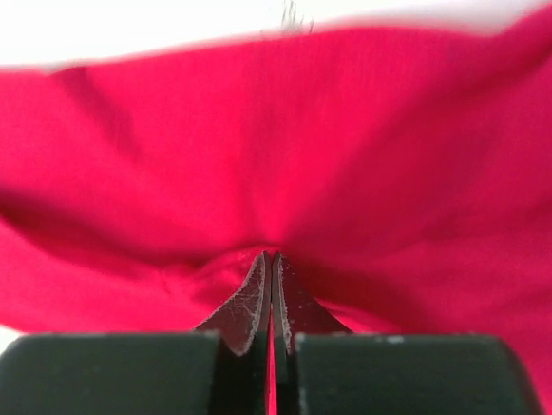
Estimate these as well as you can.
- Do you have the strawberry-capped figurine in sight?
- nope
- Where in the image can you see the red cloth?
- <355, 127>
